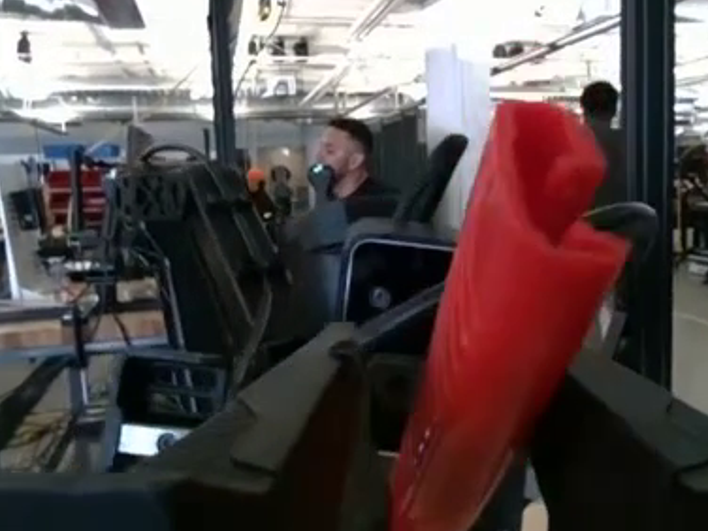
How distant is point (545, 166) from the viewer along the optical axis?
0.227 ft

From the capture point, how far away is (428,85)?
15.501 feet

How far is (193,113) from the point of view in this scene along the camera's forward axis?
5372 millimetres

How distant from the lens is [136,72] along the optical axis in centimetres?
517.9

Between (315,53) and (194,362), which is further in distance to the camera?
(315,53)

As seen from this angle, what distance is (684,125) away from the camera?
4.923 m

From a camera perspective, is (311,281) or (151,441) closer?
(151,441)

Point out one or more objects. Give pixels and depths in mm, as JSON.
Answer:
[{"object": "red handle", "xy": [507, 315], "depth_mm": 71}]

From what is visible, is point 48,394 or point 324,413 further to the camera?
point 48,394

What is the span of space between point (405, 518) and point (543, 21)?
525.5 cm

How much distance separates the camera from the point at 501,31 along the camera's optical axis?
15.567ft

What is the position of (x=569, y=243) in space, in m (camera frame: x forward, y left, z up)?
(0.068, -0.025, 0.002)

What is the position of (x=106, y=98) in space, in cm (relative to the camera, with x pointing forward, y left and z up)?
(525.8, 210.4, 142.6)

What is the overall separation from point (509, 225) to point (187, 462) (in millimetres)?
42

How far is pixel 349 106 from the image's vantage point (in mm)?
5187

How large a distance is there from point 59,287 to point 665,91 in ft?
6.712

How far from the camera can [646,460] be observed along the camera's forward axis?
0.204 ft

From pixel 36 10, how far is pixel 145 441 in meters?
5.246
